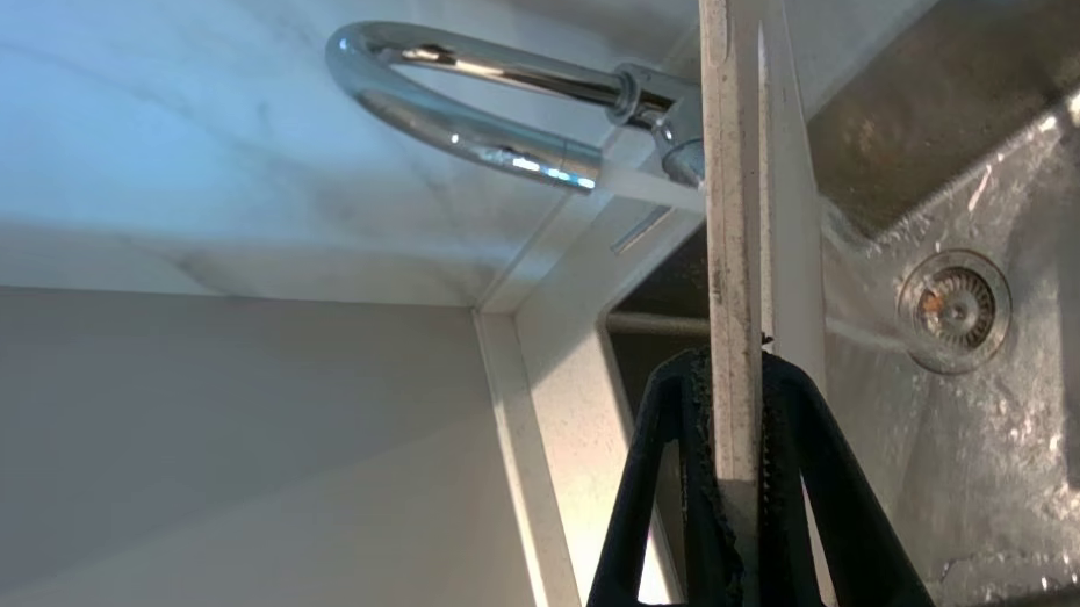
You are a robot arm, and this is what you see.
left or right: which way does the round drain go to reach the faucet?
Left

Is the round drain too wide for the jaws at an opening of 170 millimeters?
Nope

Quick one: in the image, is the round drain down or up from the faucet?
Down

